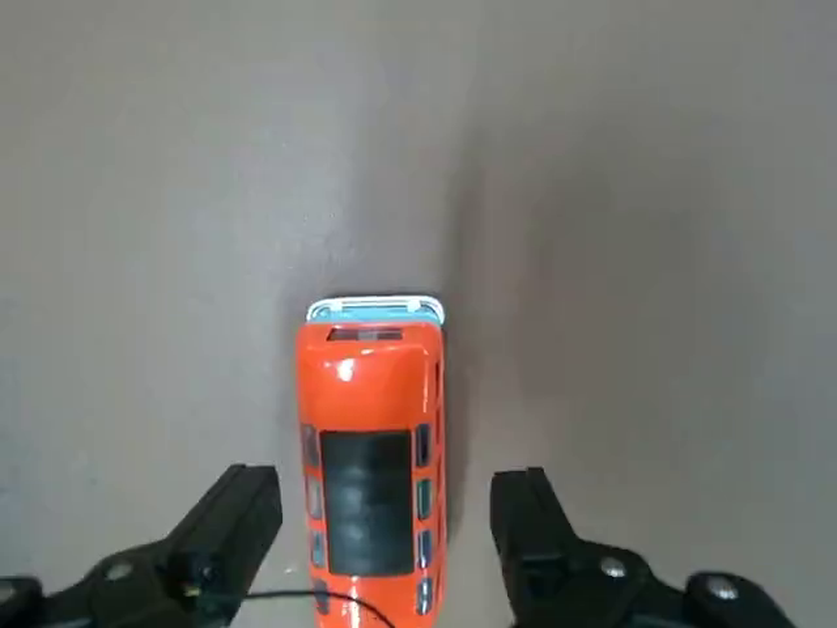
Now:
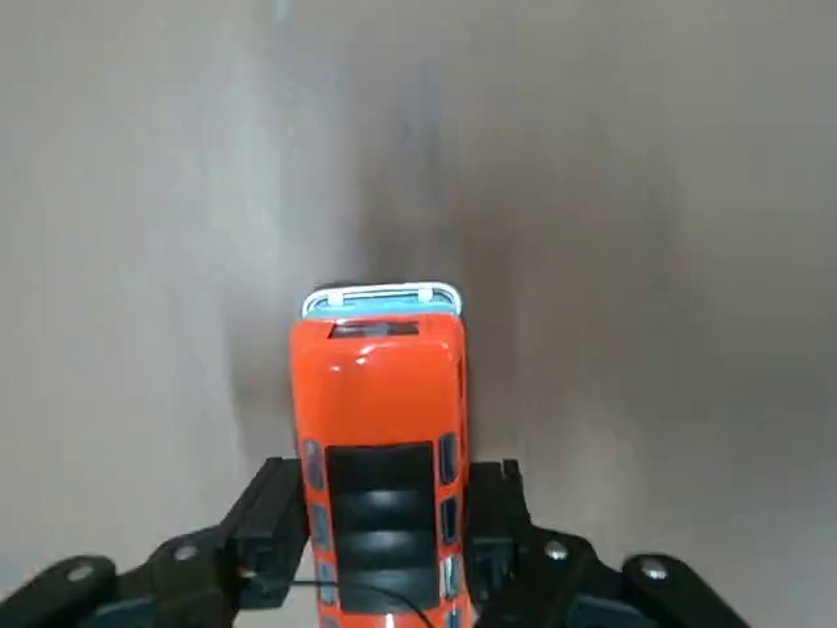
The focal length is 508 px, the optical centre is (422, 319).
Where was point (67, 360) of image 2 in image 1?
out of view
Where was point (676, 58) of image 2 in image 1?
out of view
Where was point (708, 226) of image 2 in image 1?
out of view
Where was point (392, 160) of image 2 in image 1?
out of view
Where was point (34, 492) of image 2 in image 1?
out of view
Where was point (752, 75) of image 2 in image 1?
out of view
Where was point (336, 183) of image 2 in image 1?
out of view
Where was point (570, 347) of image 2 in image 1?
out of view
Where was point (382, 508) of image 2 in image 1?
moved
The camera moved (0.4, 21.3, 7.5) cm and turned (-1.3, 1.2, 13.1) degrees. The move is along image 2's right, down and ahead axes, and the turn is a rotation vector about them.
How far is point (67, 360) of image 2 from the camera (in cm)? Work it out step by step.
In image 1: out of view, so can't triangulate
Depth ~ 16.9 cm
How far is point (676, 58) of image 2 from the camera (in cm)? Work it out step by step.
In image 1: out of view, so can't triangulate
Depth ~ 16.1 cm
